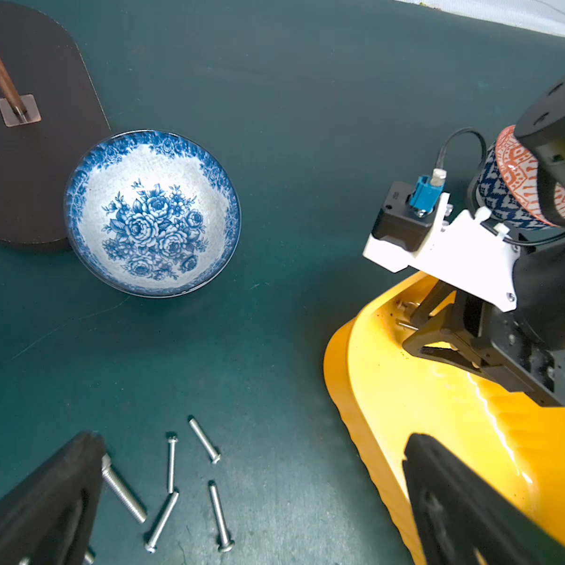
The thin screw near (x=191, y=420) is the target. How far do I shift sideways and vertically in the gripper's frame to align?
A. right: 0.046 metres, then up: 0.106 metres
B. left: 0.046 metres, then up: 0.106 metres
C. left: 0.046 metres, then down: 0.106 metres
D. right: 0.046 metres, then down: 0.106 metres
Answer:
C
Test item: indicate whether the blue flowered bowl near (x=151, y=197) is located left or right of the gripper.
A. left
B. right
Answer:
A
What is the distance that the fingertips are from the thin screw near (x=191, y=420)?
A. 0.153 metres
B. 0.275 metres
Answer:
A
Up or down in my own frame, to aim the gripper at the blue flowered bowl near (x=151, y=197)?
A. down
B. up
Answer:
B
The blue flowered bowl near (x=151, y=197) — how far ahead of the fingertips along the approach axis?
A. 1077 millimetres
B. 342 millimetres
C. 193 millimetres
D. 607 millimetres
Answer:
C
